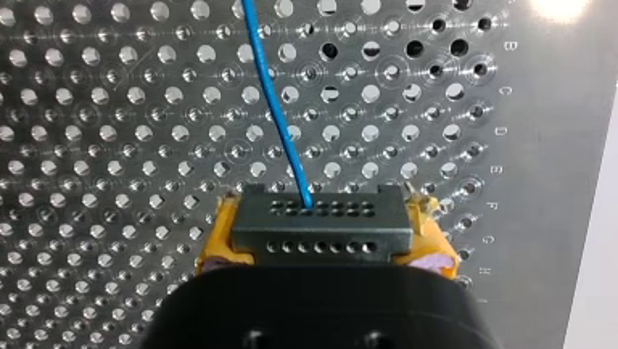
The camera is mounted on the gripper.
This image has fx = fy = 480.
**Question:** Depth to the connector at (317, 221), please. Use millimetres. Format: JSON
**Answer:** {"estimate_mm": 118}

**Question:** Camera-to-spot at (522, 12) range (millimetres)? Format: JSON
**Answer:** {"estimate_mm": 216}

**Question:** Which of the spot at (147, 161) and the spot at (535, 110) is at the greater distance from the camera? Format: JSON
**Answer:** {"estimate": "spot at (147, 161)"}

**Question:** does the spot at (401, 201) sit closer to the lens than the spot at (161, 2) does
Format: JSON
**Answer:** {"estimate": true}

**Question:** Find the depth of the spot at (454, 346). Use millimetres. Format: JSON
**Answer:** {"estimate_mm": 73}

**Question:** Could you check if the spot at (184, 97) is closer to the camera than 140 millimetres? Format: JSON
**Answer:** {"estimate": false}

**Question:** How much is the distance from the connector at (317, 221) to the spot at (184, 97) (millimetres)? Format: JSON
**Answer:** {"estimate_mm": 158}

